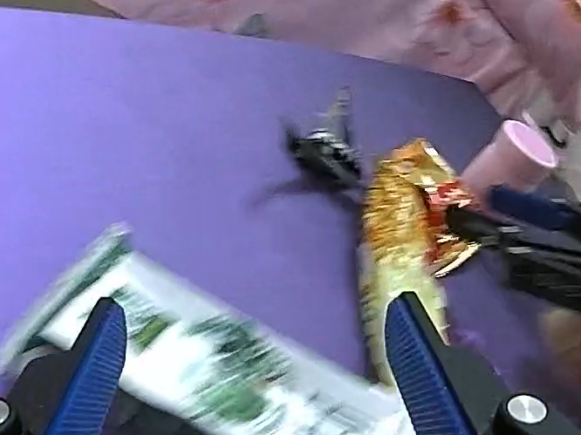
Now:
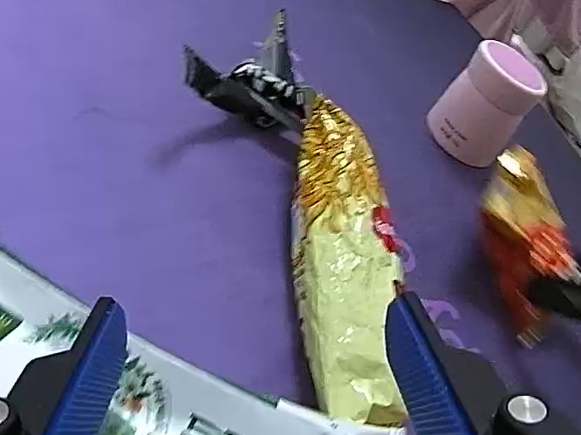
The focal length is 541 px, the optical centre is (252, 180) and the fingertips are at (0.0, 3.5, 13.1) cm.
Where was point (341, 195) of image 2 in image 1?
[401, 241]
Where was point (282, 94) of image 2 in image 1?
[344, 159]
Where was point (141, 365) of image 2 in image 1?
[272, 356]
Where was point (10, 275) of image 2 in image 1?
[164, 285]
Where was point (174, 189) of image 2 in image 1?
[261, 230]
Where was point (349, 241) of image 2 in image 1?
[407, 277]
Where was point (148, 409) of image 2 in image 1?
[281, 387]
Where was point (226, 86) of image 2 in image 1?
[303, 150]
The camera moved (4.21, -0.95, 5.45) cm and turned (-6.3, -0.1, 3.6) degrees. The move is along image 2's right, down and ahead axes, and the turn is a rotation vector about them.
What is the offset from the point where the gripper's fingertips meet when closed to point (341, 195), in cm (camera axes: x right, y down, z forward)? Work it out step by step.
Same point in image 1: (401, 241)
Lens distortion: too large to triangulate
Depth by eye ≈ 21.5 cm
Right of the camera = (x - centre x) * depth / focal length = (341 - 252) * 21.5 / 541 = 3.5 cm
Down from the camera = (y - centre y) * depth / focal length = (195 - 180) * 21.5 / 541 = 0.6 cm
Offset = (right, down, depth) - fingertips = (3.5, 0.6, 21.5) - (0.0, 3.5, 13.1) = (3.5, -2.9, 8.4) cm
Between the fingers? no
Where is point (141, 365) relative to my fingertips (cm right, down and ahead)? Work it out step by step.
Same point in image 1: (272, 356)
Lens distortion: noticeable, but triangulation still works here
With the camera's turn undone = (272, 356) rotated by (6.3, 0.1, -3.6) degrees = (281, 291)
Shift in x = 281 - 141 = 140 px
Pixels from centre = 281 - 252 = 29 px
Depth = (focal length * move right - pixels from centre * move ahead) / shift = (541 * 4.21 - 29 * 5.45) / 140 = (2277.61 - 158.05) / 140 = 2119.56 / 140 = 15.1 cm
Right of the camera ≈ -3.3 cm
Down from the camera ≈ 5.5 cm
Offset = (right, down, depth) - fingertips = (-3.3, 5.5, 15.1) - (0.0, 3.5, 13.1) = (-3.3, 2.0, 2.0) cm
Between the fingers? no
